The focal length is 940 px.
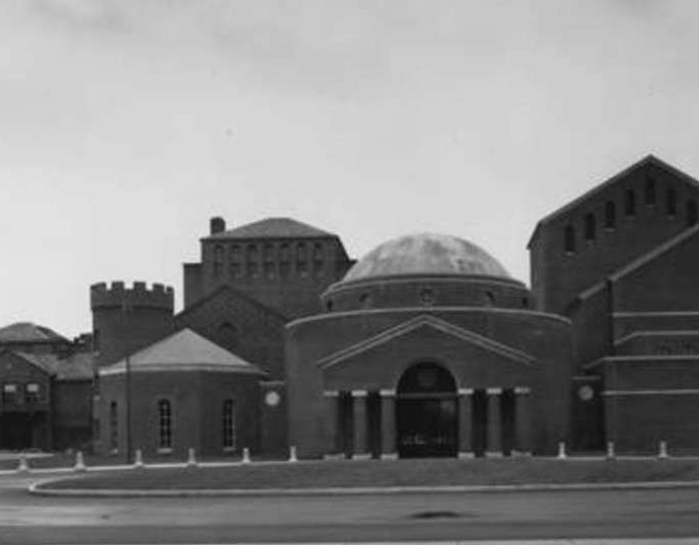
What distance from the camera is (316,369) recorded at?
49.0 m

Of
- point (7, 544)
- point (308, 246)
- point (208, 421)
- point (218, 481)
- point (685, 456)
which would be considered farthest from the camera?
point (308, 246)

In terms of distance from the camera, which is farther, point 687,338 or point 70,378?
point 70,378

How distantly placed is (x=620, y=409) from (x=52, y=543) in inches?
1433

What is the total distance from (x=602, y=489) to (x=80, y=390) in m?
59.6

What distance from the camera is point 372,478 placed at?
29103mm

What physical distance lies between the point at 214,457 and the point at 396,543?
38843 millimetres

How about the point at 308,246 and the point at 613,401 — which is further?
the point at 308,246

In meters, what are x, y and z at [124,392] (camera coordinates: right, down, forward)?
(-12.27, 6.66, 53.62)

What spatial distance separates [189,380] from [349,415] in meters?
10.6

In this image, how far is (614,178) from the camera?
195 ft

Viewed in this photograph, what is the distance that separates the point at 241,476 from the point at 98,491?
4.87 meters

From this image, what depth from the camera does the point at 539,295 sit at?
62200 millimetres

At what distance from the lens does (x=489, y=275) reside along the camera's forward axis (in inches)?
2093

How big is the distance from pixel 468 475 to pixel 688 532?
46.1ft

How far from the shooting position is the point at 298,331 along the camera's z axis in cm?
5148

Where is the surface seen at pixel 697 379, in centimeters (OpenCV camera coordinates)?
(1811, 560, 4720)

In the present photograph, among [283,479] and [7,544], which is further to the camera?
[283,479]

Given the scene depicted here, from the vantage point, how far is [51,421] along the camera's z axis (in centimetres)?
7698

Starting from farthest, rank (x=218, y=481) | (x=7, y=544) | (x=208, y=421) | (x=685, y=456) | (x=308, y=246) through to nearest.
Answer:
(x=308, y=246) > (x=208, y=421) > (x=685, y=456) > (x=218, y=481) > (x=7, y=544)

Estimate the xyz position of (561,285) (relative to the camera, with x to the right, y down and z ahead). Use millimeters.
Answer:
(13607, 824, 59241)

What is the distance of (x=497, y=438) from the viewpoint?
1719 inches

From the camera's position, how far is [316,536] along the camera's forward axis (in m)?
16.2
